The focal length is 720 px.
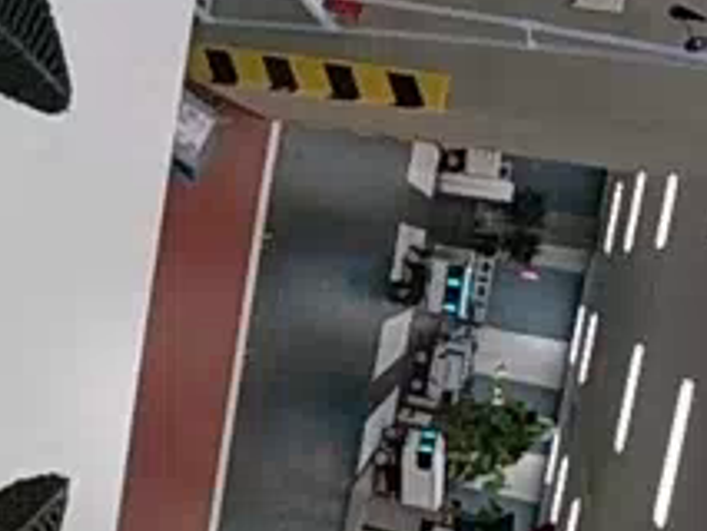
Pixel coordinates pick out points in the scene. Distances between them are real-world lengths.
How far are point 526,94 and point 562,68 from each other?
0.11 meters

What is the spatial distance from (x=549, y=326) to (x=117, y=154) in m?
13.11

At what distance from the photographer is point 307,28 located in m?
2.04

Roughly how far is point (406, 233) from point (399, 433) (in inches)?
92.88

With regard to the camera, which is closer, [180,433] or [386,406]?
[180,433]

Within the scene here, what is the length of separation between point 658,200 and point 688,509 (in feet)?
14.06

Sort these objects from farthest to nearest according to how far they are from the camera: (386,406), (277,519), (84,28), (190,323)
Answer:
(386,406), (277,519), (190,323), (84,28)

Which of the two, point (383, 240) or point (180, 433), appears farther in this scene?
point (383, 240)

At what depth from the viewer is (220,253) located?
2870 millimetres

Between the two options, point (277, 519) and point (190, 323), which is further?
point (277, 519)

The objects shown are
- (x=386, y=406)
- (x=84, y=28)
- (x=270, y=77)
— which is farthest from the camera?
(x=386, y=406)

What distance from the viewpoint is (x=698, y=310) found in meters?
6.16

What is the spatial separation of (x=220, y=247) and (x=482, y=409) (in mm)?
7191

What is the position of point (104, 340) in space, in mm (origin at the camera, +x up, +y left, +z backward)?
(-51, 170, -489)

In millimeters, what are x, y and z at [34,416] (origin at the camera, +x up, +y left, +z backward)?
(-91, 192, -428)

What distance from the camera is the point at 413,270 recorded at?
729.3cm

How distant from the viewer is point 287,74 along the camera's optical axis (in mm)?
2128

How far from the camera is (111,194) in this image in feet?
1.54

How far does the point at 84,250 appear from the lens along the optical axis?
44.9 centimetres

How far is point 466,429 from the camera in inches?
353.79

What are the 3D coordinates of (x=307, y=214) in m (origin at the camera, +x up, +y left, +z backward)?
(0.267, 0.245, -3.807)

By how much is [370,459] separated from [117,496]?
6.87m

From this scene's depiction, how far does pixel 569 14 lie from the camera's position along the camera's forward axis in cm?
193.9
